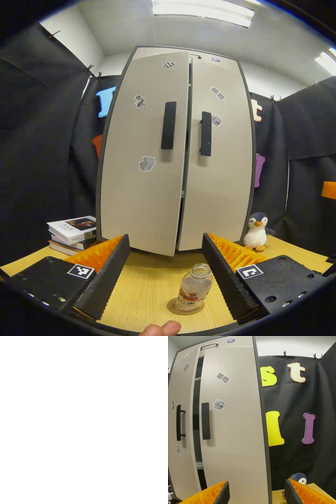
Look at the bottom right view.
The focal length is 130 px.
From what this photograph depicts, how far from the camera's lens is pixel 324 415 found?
38.83 inches

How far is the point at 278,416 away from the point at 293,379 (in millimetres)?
443

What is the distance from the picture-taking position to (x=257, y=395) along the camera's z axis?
0.43 m

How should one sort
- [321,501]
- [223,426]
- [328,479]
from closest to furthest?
[321,501] < [223,426] < [328,479]

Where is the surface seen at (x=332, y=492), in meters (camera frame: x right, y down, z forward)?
(0.809, 0.767, 0.843)

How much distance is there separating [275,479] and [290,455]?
0.26 metres

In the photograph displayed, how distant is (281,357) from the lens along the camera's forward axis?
1114mm

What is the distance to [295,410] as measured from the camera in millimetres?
1010

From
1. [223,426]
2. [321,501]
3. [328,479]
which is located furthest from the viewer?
[328,479]

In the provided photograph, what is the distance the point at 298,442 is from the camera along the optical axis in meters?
0.96

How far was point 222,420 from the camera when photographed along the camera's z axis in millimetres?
382

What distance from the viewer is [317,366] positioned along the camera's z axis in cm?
107.5

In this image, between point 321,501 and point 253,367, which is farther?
point 253,367

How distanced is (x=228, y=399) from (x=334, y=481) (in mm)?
1220

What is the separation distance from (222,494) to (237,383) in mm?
393

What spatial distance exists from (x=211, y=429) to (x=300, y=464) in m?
0.86

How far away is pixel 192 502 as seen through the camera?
0.260 ft

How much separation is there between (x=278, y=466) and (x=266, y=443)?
645 millimetres

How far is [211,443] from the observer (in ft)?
1.18

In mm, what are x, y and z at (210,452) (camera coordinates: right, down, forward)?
(-126, 104, 351)

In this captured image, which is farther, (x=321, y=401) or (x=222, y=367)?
(x=321, y=401)

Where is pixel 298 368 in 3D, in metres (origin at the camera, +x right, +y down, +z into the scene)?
(0.443, -0.594, 1.080)

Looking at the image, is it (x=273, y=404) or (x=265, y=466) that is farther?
(x=273, y=404)
